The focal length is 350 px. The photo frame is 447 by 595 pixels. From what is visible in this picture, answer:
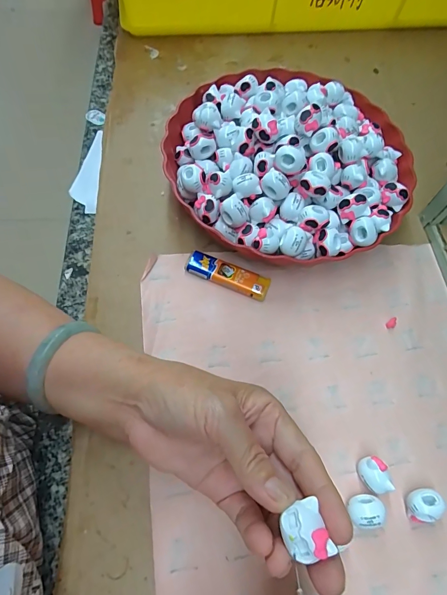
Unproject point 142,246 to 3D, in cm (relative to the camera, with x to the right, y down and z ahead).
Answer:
(-7.9, -5.0, 34.5)

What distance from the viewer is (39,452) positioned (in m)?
0.274

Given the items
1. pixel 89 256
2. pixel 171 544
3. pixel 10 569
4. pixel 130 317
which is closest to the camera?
pixel 10 569

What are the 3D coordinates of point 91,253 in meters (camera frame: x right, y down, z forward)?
(-0.129, -0.043, 0.346)

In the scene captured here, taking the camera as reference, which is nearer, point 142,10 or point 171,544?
point 171,544

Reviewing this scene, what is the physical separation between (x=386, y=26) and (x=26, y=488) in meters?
0.692

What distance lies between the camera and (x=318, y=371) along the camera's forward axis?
30.7 centimetres

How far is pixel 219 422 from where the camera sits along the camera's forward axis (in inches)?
7.45

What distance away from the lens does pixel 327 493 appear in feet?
0.594

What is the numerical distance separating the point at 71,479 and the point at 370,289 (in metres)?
0.306

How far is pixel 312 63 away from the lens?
478 mm

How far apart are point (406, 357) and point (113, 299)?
269mm

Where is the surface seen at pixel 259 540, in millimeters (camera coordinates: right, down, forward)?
(18, 119, 173)

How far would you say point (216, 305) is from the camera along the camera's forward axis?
0.327 metres

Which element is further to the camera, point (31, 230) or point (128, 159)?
point (31, 230)

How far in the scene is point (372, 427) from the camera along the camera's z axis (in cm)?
29.2

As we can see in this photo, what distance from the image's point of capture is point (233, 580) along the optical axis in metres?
0.242

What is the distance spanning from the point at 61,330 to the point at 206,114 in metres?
0.234

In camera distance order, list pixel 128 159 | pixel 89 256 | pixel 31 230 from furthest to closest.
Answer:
pixel 31 230 > pixel 128 159 > pixel 89 256

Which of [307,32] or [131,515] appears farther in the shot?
[307,32]

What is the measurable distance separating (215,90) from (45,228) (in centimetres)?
113.5

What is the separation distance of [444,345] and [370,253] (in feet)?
0.360

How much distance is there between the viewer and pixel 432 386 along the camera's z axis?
0.309m
